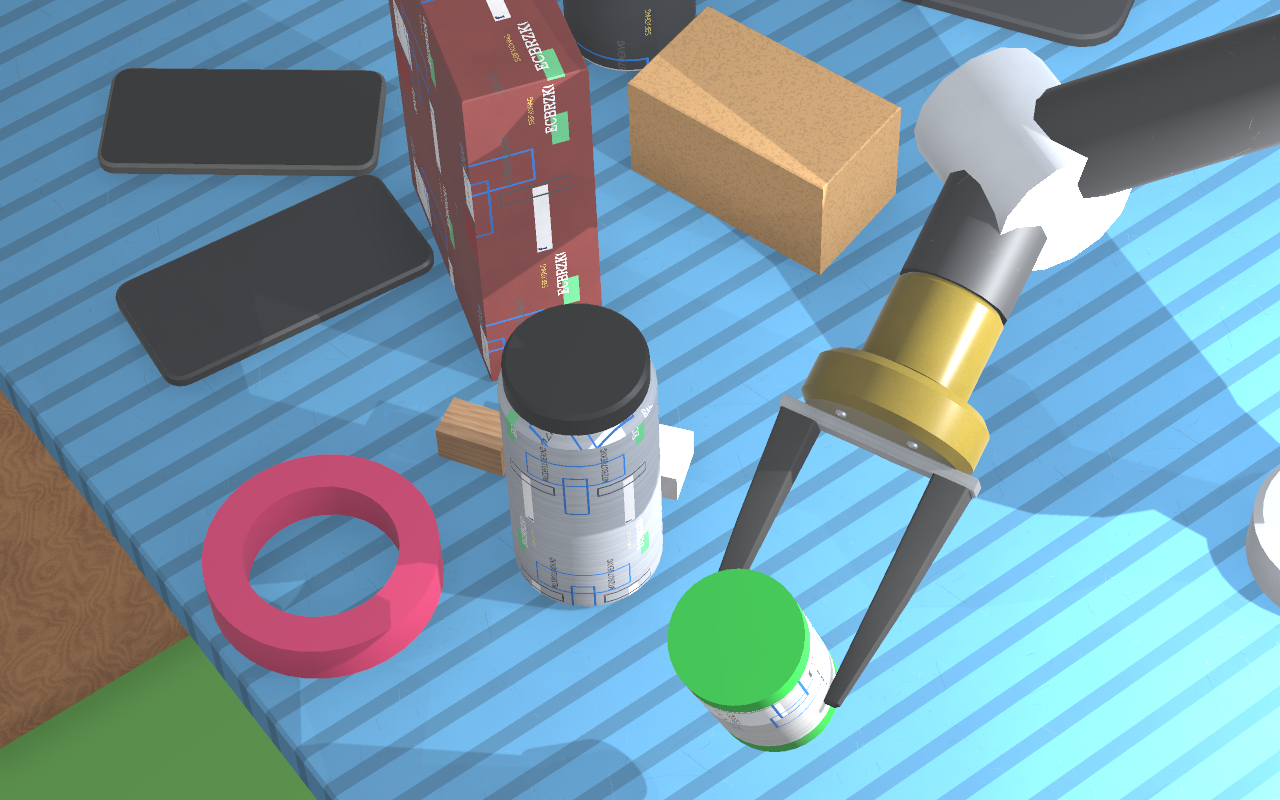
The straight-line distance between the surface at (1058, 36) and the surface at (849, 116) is 0.18 m.
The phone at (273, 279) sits 1.55 m from the camera.
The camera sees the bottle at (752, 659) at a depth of 1.18 m.
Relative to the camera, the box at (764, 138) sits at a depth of 1.52 m.
